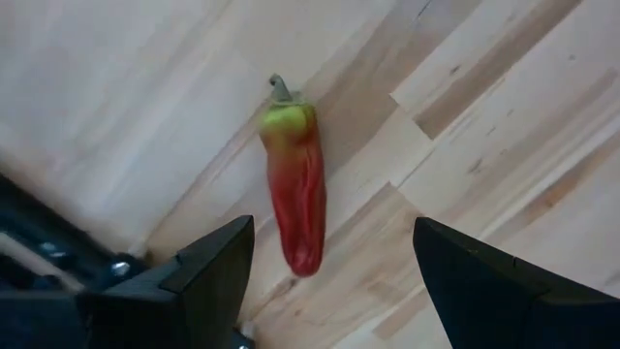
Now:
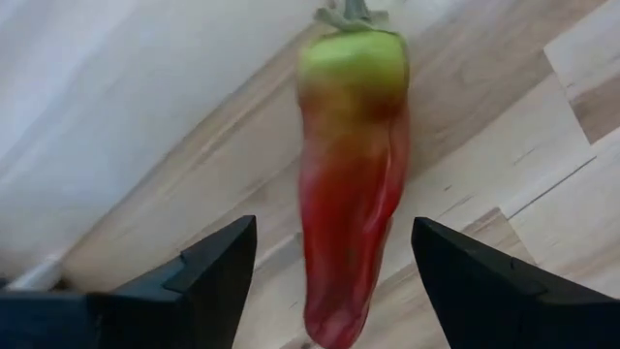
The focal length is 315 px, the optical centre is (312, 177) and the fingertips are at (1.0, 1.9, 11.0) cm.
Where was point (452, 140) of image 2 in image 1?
[353, 148]
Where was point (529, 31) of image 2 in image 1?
[380, 87]
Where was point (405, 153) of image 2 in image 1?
[319, 159]
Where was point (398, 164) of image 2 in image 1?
[317, 164]
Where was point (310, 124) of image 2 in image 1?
[268, 151]
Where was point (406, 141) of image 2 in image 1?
[319, 152]
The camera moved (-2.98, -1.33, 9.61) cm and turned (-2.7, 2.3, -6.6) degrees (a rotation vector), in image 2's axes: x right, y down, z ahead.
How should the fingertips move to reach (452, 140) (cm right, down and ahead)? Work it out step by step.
Same point in image 1: (353, 148)
Lens distortion: small
Corrected for the turn = (353, 148) rotated by (2.7, -2.3, 6.6) degrees = (344, 137)
Shift in x = 344 - 452 = -108 px
Pixels from centre = 344 - 312 = 32 px
Depth = (focal length * move right - pixels from centre * move ahead) / shift = (315 * (-2.98) - 32 * 9.61) / (-108) = (-938.7 - 307.52) / (-108) = -1246.22 / (-108) = 11.5 cm
Right of the camera = (x - centre x) * depth / focal length = (452 - 312) * 11.5 / 315 = 5.1 cm
Down from the camera = (y - centre y) * depth / focal length = (140 - 177) * 11.5 / 315 = -1.4 cm
Offset = (right, down, depth) - fingertips = (5.1, -1.4, 11.5) - (1.0, 1.9, 11.0) = (4.1, -3.3, 0.5) cm
Between the fingers? no
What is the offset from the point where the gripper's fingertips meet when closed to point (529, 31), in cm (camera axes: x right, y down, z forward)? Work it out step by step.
Same point in image 1: (380, 87)
Lens distortion: small
Corrected for the turn = (380, 87) rotated by (2.7, -2.3, 6.6) degrees = (379, 79)
Shift in x = 379 - 529 = -150 px
Pixels from centre = 379 - 312 = 67 px
Depth = (focal length * move right - pixels from centre * move ahead) / shift = (315 * (-2.98) - 67 * 9.61) / (-150) = (-938.7 - 643.87) / (-150) = -1582.57 / (-150) = 10.6 cm
Right of the camera ~ 7.5 cm
Down from the camera ~ -4.9 cm
Offset = (right, down, depth) - fingertips = (7.5, -4.9, 10.6) - (1.0, 1.9, 11.0) = (6.5, -6.8, -0.4) cm
Between the fingers? no
